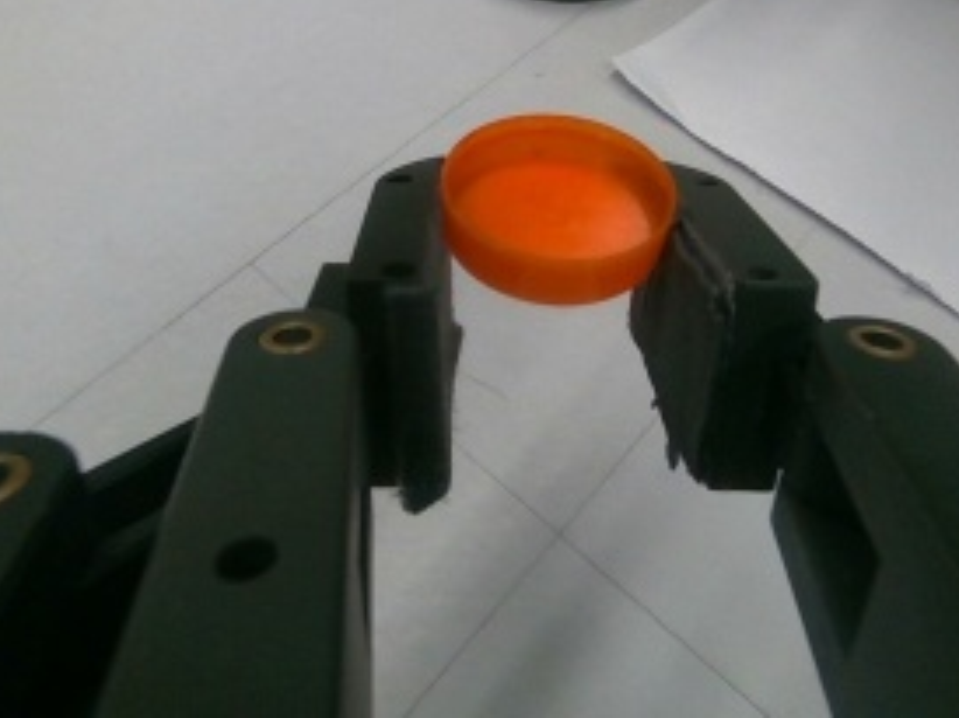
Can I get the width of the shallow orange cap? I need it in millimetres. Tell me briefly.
Approximately 31 mm.
